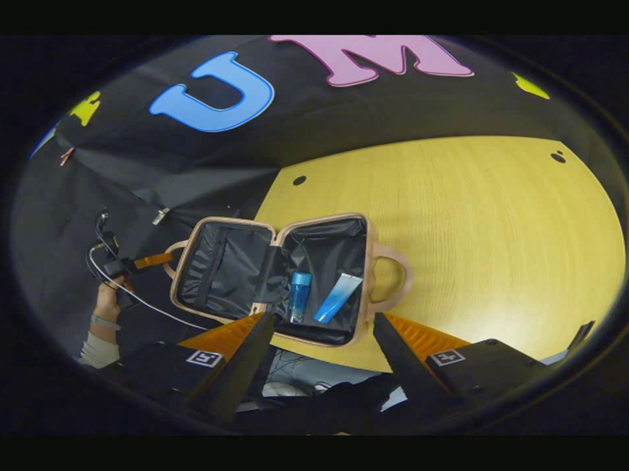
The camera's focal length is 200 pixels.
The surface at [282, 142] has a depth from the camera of 63 cm.
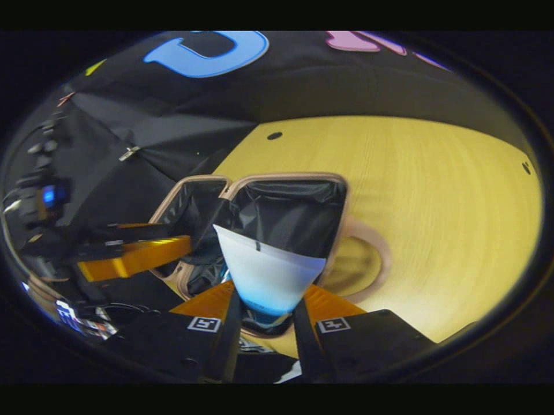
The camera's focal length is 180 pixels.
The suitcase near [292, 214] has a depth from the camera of 32 cm.
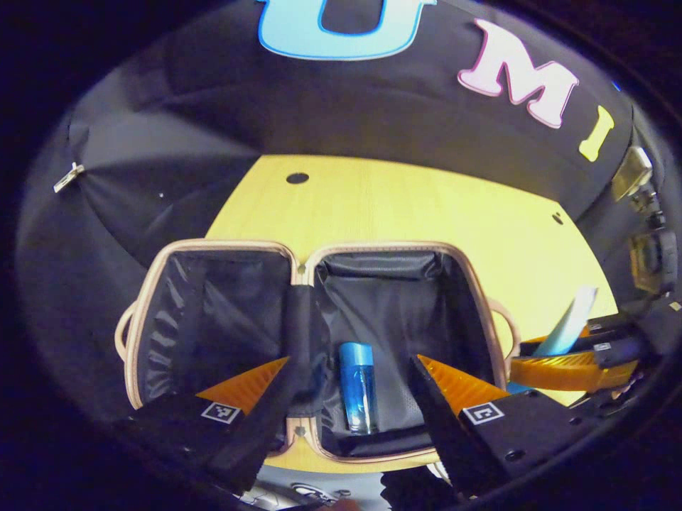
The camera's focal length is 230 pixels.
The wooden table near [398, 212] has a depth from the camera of 41 cm.
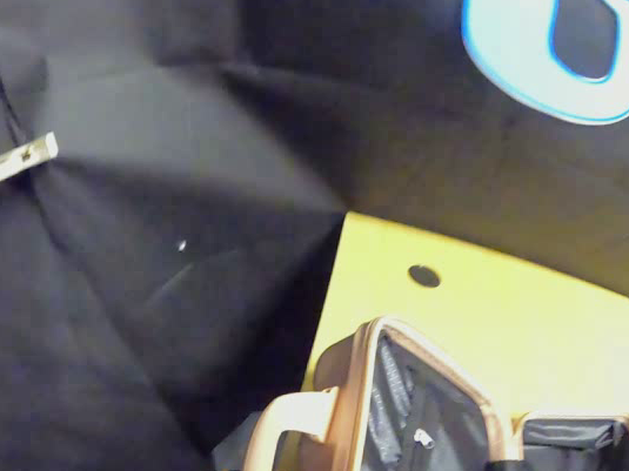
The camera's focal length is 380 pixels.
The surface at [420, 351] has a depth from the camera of 24 cm.
